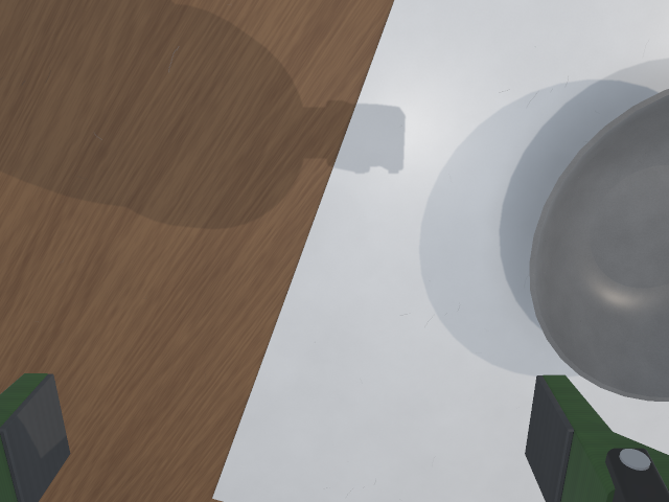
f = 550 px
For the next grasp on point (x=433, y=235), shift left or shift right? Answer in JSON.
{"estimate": "right"}
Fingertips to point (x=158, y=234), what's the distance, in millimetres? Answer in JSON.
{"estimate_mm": 257}
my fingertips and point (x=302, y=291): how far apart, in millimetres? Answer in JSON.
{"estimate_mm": 241}
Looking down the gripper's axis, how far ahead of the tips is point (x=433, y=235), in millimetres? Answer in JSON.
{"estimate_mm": 229}
